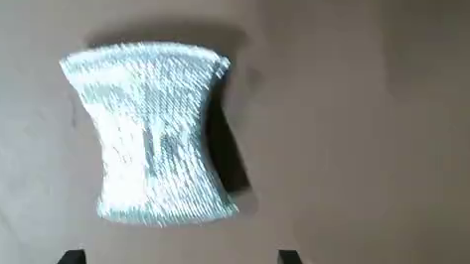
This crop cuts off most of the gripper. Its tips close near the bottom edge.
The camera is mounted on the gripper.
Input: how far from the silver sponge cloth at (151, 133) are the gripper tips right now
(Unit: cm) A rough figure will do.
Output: Roughly 10 centimetres
